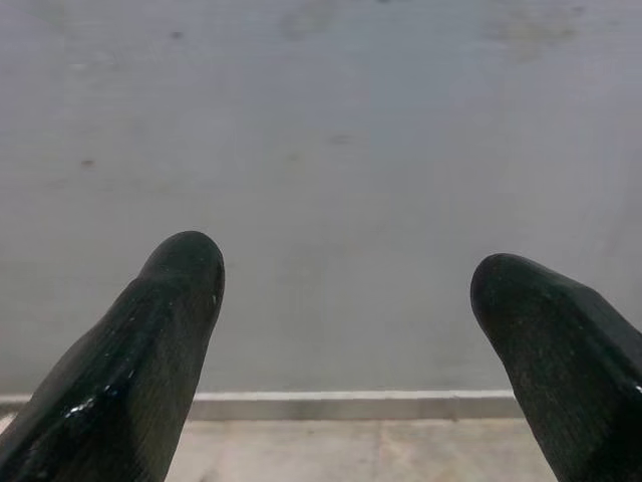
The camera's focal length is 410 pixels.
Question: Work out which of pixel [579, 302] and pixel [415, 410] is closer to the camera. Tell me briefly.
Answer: From the camera's viewpoint, the closer of pixel [579, 302] and pixel [415, 410] is pixel [579, 302].

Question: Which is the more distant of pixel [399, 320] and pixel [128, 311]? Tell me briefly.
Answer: Comparing pixel [399, 320] with pixel [128, 311], the object at greater depth is pixel [399, 320].

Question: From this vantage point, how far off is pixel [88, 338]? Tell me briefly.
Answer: Pixel [88, 338] sits 0.062m from the camera.

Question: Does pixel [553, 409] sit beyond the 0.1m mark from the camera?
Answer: no

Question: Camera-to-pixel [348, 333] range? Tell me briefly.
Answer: From the viewpoint of this photo, pixel [348, 333] is 0.834m away.

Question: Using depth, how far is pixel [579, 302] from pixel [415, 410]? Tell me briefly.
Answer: A straight line from pixel [579, 302] to pixel [415, 410] would be 0.962m long.

